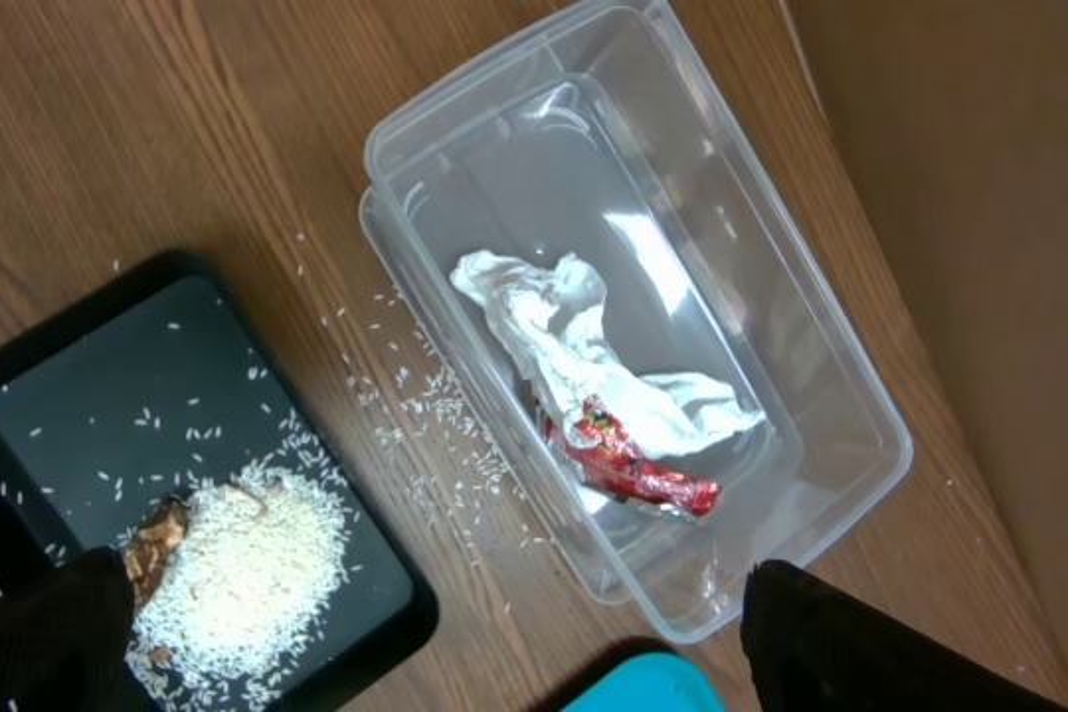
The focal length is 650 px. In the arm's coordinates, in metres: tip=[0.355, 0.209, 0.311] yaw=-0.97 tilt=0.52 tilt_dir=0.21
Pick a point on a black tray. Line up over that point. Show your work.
Black tray: pixel (24, 426)
Spot straight below the gripper: (331, 420)
Gap right in the image ≈ -0.176 m
Gap up in the image ≈ -0.003 m
Image right, in the arm's axes = (cos(yaw), sin(yaw)) = (cos(-0.97), sin(-0.97)) = (0.565, -0.825)
Image up, in the arm's axes = (-sin(yaw), cos(yaw)) = (0.825, 0.565)
Move = gap right * image right + gap up * image up = -0.176 * (0.565, -0.825) + (-0.003) * (0.825, 0.565) = (-0.102, 0.144) m
New position = tip + move = (0.355, 0.209) + (-0.102, 0.144) = (0.253, 0.353) m
Distance to move = sqrt((-0.102)^2 + 0.144^2) = 0.176 m
Lined up before the move (within 0.02 m)? 0.176 >= 0.02, so no
